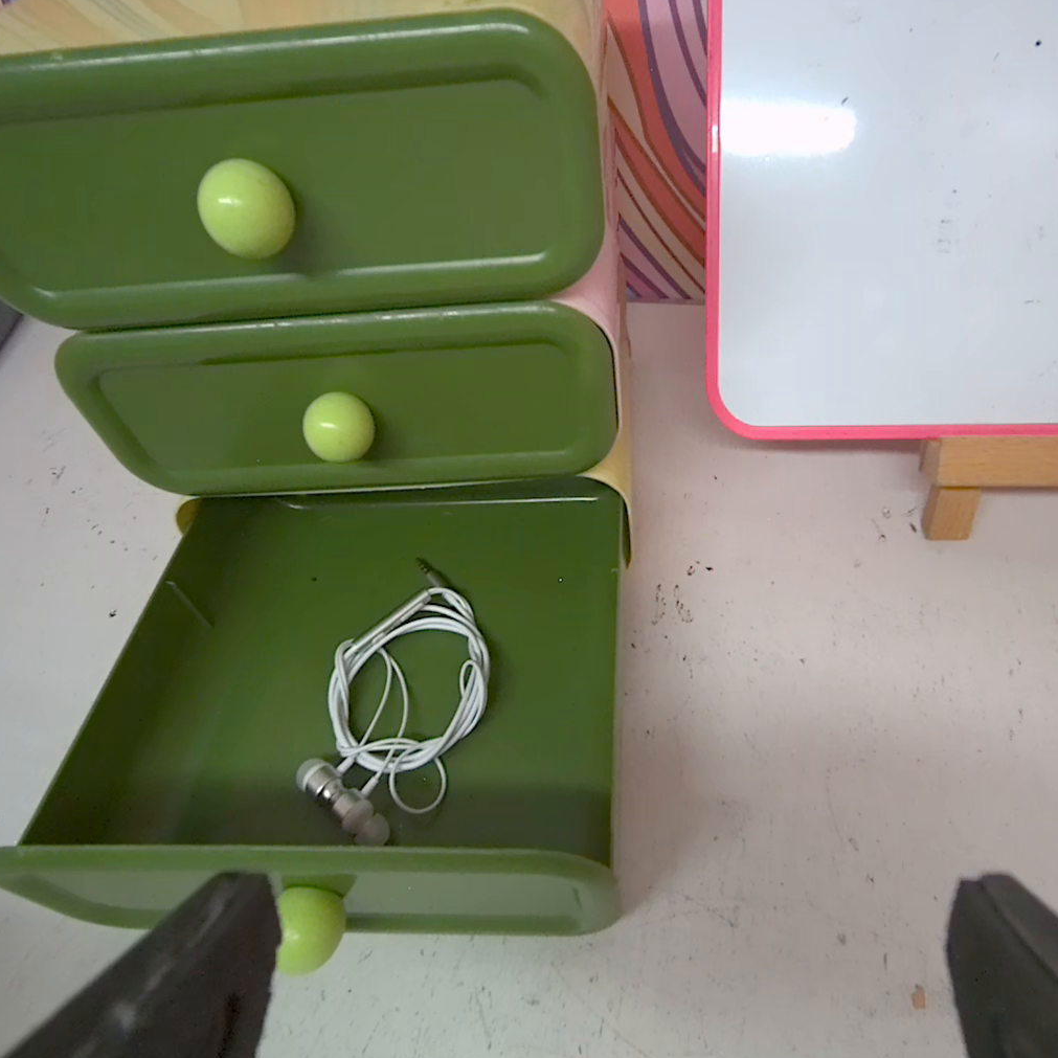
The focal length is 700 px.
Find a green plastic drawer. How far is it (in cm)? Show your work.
Position in the image: (487, 388)
Edges: (88, 420), (614, 383)
Size in pixels = sqrt((614 - 88)**2 + (420 - 383)**2) = 527 px
Physical size ~ 20.4 cm
Distance = focal length * physical size / size in pixels = 700 * 20.4 / 527 = 27.1 cm
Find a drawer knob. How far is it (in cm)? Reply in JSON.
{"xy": [243, 196], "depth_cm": 20.1}
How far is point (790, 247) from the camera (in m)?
0.30
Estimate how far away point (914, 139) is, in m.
0.29
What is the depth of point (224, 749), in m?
0.30
